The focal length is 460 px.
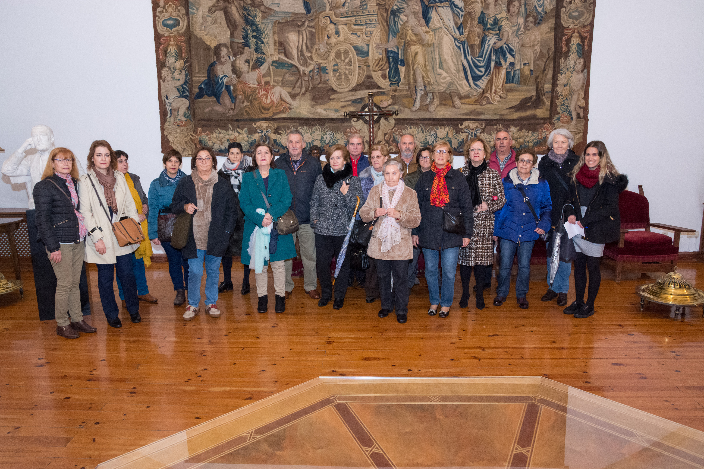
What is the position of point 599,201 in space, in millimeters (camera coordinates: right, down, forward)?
(2334, -316, 4309)

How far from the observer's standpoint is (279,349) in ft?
12.9

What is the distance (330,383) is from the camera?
1.92m

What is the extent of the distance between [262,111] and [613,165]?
4600 millimetres

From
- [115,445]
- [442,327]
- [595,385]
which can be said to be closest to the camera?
[115,445]

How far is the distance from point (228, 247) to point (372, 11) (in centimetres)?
390

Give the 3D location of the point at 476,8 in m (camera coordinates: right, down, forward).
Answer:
(1.74, -3.16, 6.37)

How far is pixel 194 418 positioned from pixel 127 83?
555 centimetres

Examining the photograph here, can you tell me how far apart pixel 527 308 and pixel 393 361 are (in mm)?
1981

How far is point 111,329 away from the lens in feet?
14.5

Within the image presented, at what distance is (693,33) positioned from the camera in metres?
6.47

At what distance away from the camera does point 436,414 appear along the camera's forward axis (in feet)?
5.61

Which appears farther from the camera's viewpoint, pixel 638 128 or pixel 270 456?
pixel 638 128

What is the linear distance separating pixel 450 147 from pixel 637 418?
313cm

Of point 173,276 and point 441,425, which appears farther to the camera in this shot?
point 173,276

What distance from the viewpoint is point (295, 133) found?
4.87m

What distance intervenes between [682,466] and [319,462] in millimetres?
1129

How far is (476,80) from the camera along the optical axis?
21.5 ft

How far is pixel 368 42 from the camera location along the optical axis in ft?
21.4

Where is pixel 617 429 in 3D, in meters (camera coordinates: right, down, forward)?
(0.94, 0.69, 1.61)

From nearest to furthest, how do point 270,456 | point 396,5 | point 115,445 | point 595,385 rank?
point 270,456 < point 115,445 < point 595,385 < point 396,5

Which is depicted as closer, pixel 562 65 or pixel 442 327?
pixel 442 327

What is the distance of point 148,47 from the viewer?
6.59 meters
